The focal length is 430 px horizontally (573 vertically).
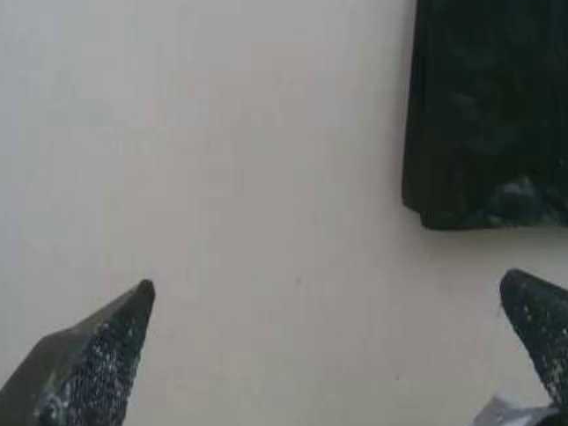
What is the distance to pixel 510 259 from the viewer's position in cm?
50.3

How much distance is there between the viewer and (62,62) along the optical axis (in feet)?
1.555

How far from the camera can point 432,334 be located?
1.744ft

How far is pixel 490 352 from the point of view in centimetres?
53.3

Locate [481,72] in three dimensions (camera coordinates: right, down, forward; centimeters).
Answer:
(19.3, -10.3, 42.3)

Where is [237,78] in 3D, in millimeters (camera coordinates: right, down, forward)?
(-49, -106, 465)

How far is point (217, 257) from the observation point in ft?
1.708

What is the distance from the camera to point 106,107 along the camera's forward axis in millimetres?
484

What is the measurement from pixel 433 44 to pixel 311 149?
14.7 cm

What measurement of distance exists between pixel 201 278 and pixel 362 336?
0.686 ft

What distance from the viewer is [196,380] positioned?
566mm

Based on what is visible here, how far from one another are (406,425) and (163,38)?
1.538ft

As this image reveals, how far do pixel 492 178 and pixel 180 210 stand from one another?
0.348m

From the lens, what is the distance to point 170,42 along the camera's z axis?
45.9cm

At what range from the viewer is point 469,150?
1.462 ft

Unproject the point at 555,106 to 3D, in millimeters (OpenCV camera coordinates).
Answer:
(273, -81, 430)

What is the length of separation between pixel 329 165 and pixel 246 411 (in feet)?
0.909

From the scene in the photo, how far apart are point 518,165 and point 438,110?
0.100 meters
